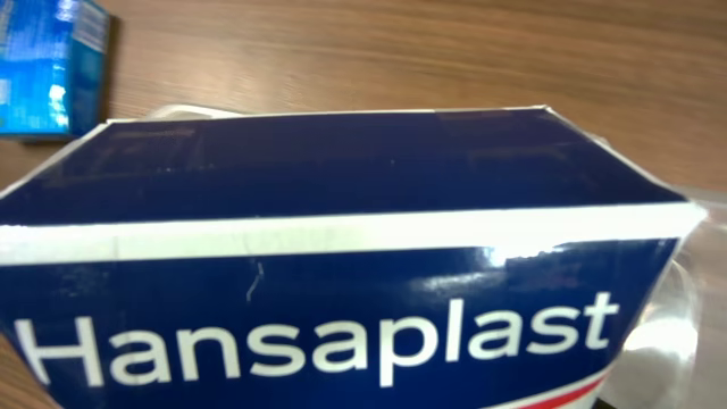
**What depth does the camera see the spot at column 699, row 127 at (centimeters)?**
I'd say 22.5 cm.

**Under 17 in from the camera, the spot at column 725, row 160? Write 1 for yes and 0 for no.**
1

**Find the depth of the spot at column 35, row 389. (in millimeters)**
284 mm, roughly.

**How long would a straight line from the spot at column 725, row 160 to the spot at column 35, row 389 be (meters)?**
About 0.506 m.

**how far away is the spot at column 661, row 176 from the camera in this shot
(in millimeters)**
It's 225 mm away.

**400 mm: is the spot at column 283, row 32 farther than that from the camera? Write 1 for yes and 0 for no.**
0

